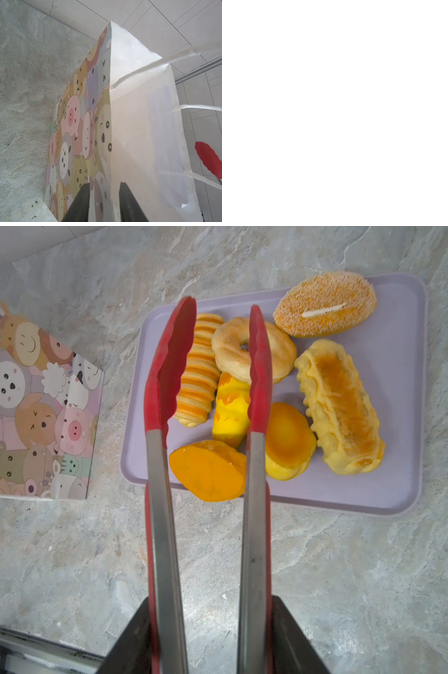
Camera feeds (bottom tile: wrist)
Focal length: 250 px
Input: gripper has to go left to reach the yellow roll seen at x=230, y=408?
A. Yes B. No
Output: B
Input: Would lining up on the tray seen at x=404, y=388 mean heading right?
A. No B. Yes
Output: B
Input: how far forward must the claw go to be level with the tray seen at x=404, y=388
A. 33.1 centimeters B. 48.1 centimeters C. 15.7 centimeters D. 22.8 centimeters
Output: D
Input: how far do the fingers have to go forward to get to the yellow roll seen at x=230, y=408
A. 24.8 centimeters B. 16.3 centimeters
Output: A
